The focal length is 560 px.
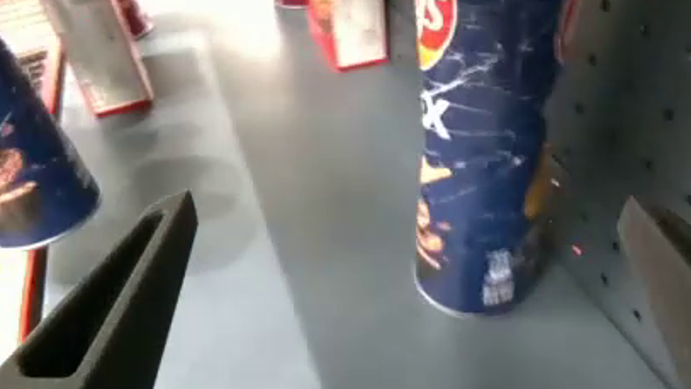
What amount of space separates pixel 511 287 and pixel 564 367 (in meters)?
0.046

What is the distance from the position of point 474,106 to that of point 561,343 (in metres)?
0.145

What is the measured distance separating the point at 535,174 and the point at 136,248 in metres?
0.169

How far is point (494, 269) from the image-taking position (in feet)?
0.856

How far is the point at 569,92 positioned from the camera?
0.828 ft

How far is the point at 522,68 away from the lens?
19.0 cm

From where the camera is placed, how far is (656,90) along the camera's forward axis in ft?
0.644

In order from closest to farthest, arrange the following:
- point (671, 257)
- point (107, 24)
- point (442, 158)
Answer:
point (671, 257)
point (442, 158)
point (107, 24)

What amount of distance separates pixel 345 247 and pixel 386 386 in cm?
9.2

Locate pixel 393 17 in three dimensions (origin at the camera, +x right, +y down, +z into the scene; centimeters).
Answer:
(4.0, -14.5, 46.6)

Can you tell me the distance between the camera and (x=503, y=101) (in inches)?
7.77

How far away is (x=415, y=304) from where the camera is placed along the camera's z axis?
301 millimetres

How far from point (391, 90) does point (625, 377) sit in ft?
0.909

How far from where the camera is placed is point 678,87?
7.31 inches

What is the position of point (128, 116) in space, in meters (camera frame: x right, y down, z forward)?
(-0.179, -0.064, 0.472)

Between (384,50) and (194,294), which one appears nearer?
(194,294)

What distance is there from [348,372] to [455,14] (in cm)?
18.0

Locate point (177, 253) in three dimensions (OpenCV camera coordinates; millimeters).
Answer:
(-34, 12, 115)

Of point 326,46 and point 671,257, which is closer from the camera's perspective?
point 671,257

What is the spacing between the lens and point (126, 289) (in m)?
0.094

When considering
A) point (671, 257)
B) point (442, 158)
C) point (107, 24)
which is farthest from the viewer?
point (107, 24)

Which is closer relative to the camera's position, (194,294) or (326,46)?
(194,294)

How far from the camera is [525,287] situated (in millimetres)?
283
